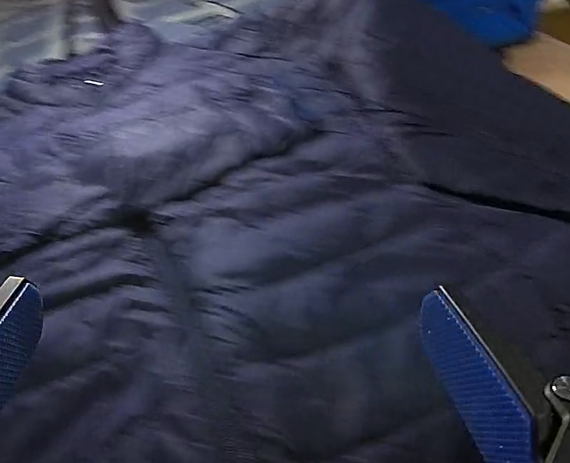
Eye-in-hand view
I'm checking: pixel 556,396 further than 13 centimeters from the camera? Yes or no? No.
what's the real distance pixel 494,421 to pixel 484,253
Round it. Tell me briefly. Close to 22 centimeters.
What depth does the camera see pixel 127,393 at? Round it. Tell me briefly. That's 22 centimeters.
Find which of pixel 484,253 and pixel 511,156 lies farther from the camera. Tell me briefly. It would be pixel 511,156.
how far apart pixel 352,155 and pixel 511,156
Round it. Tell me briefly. Estimated: 13 centimeters.
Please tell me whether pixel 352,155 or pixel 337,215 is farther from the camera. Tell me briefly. I think pixel 352,155.
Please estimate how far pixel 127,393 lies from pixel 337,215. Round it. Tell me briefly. Roughly 18 centimeters in a straight line.
